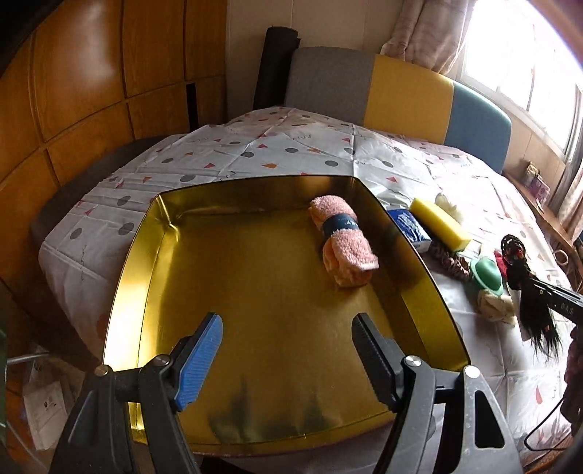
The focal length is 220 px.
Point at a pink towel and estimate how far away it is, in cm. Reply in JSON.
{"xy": [349, 257], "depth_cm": 20.5}
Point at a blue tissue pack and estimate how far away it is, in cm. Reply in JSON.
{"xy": [410, 226], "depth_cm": 26.5}
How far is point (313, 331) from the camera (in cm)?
19.3
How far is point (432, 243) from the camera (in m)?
0.27
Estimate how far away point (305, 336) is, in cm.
19.0
